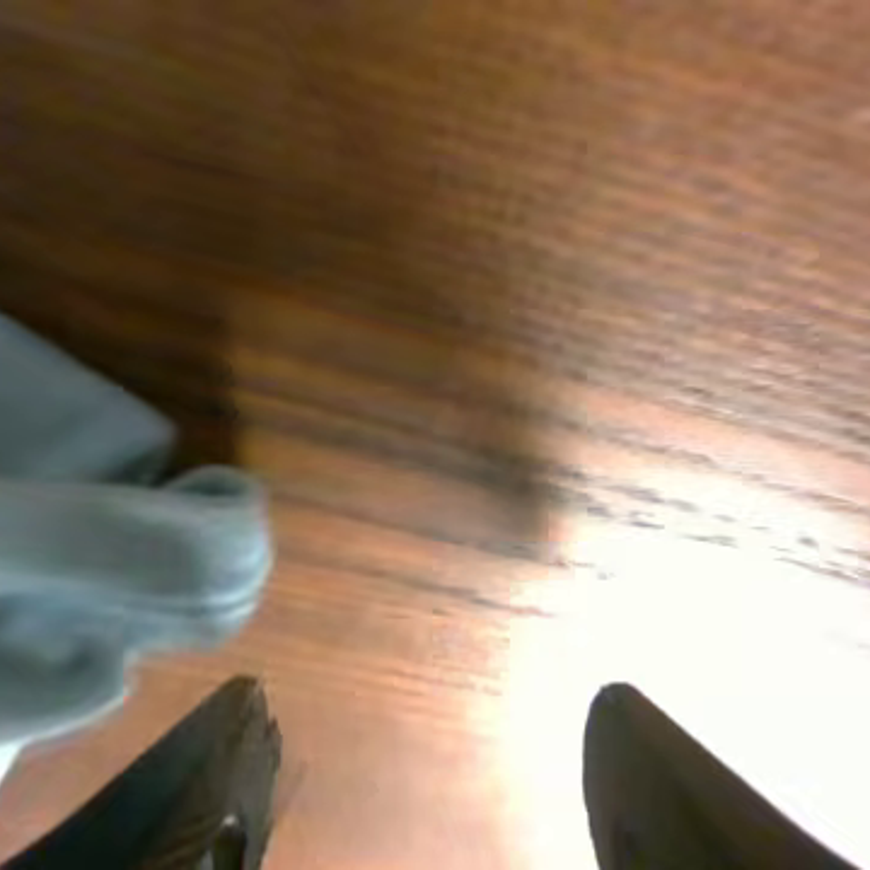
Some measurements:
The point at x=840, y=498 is 0 millimetres above the table.
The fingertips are 20 millimetres off the table.
